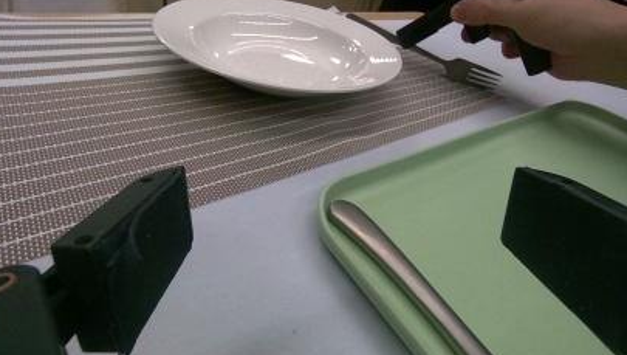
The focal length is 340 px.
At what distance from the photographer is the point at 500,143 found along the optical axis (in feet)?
0.921

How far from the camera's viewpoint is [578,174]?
26.6cm

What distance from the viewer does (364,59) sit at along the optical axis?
30.9 centimetres

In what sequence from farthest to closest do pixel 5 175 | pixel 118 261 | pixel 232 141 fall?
pixel 232 141 → pixel 5 175 → pixel 118 261

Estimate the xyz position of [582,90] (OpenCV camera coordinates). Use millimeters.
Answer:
(357, -115, 443)

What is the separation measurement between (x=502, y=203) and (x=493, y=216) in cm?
1.7

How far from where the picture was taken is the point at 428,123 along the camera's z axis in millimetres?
292

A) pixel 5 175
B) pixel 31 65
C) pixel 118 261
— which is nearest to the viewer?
pixel 118 261

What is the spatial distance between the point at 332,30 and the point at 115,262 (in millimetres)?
341

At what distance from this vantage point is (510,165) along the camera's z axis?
0.257 m

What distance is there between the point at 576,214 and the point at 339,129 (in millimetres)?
188

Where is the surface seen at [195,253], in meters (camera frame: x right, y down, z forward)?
(-0.053, 0.034, 0.152)

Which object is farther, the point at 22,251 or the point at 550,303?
the point at 550,303

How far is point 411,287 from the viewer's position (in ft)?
0.494

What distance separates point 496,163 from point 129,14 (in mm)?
390

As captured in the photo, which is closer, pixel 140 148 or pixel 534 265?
pixel 534 265

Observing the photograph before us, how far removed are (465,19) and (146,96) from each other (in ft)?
0.947

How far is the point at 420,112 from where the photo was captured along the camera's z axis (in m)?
0.305

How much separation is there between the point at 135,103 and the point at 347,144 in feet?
0.496

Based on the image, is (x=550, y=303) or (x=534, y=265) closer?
(x=534, y=265)

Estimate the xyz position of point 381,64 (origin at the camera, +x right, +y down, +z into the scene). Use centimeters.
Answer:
(5.9, -9.8, 29.1)

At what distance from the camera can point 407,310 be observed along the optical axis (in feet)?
0.476

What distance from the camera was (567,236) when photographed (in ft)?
0.263
